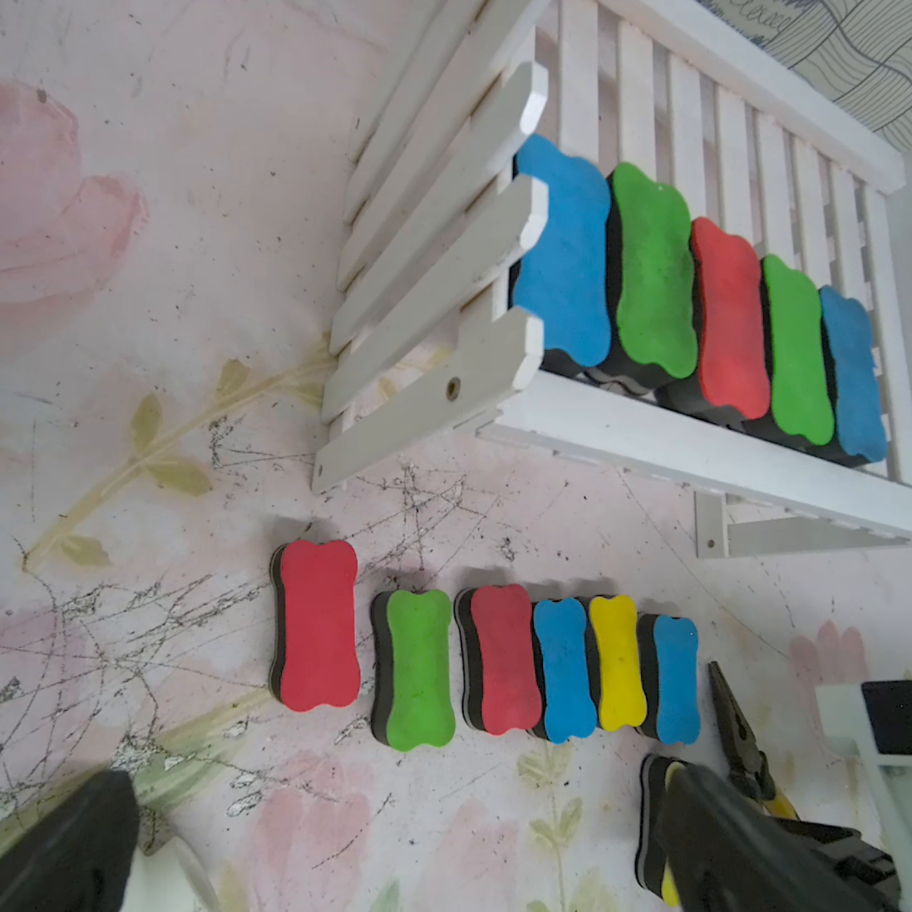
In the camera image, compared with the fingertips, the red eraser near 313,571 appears higher.
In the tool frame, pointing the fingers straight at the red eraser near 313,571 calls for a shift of 0.04 m to the left and 0.06 m down.
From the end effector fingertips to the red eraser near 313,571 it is 0.17 m.
